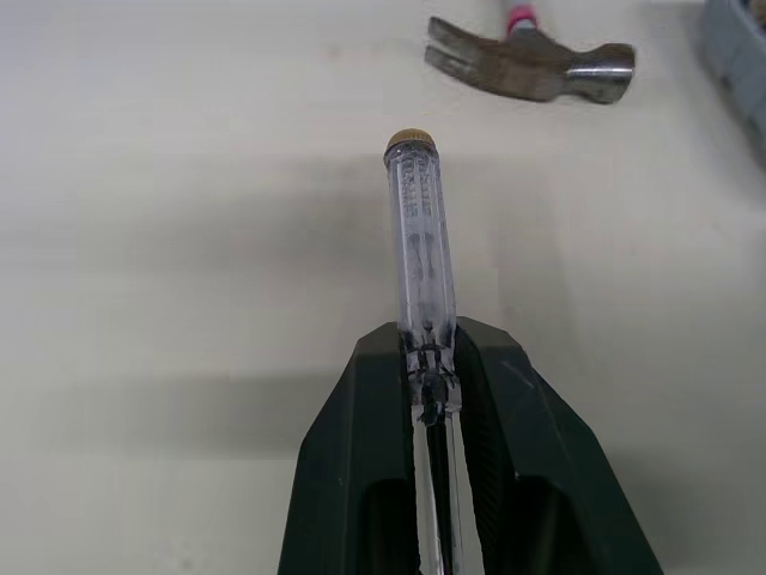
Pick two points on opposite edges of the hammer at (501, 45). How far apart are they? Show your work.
Actual span ≈ 7.0 cm
Opposite edges: (429, 33), (633, 67)
Span in the image = √((633 - 429)² + (67 - 33)²) = 207 px
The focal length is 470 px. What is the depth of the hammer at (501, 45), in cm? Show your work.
Distance = focal length × actual span / span in the image = 470 × 7.0 / 207 = 15.9 cm
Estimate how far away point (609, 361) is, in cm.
11.6
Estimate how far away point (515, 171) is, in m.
0.142
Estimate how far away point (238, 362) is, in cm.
11.3
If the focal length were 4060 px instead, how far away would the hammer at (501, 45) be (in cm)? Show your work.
Distance = focal length × actual span / span in the image = 4060 × 7.0 / 207 = 137.3 cm
